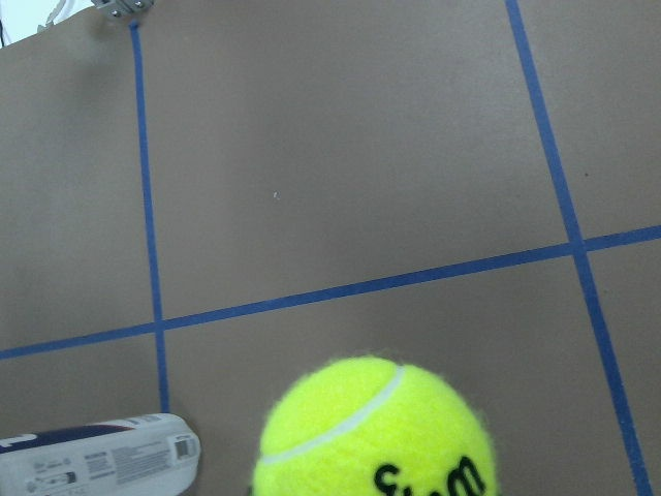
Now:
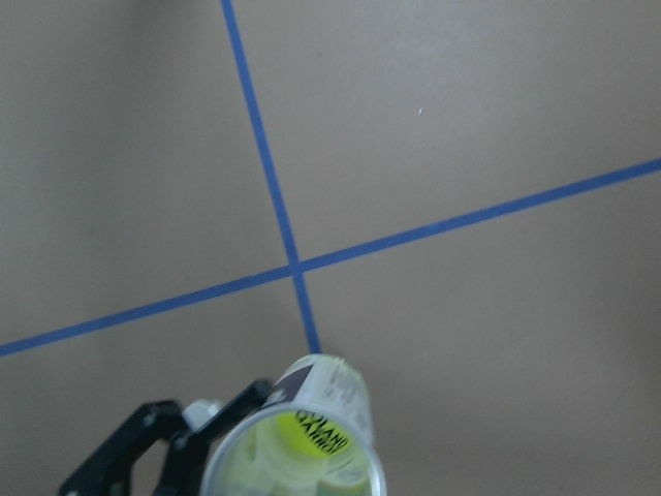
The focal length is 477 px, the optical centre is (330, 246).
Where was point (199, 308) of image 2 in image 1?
[85, 350]
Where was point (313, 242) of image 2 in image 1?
[175, 305]
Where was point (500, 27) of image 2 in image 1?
[356, 118]
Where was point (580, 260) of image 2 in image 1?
[394, 351]
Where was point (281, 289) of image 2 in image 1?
[146, 342]
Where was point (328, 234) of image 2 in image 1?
[188, 298]
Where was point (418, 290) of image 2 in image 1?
[250, 359]
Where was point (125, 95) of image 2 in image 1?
[61, 166]
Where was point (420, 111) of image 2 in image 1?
[276, 194]
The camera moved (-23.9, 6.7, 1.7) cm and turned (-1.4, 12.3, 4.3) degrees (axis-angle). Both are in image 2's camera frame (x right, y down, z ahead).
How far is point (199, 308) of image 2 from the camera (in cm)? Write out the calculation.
In image 1: (85, 350)
Lens distortion: small
Corrected for the turn = (85, 350) rotated by (1.4, -12.3, -4.3) degrees = (-51, 377)
Disparity in x = -51 - 199 = -250 px
Pixels from centre = -51 - 330 = -381 px
Depth = (focal length * move right - pixels from centre * move ahead) / disparity = (477 * (-23.9) - (-381) * 1.7) / (-250) = (-11400.3 - (-647.7)) / (-250) = -10752.6 / (-250) = 43.0 cm
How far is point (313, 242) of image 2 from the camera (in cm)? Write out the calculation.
In image 1: (175, 305)
Lens distortion: small
Corrected for the turn = (175, 305) rotated by (1.4, -12.3, -4.3) degrees = (57, 315)
Disparity in x = 57 - 313 = -256 px
Pixels from centre = 57 - 330 = -273 px
Depth = (focal length * move right - pixels from centre * move ahead) / disparity = (477 * (-23.9) - (-273) * 1.7) / (-256) = (-11400.3 - (-464.1)) / (-256) = -10936.2 / (-256) = 42.7 cm
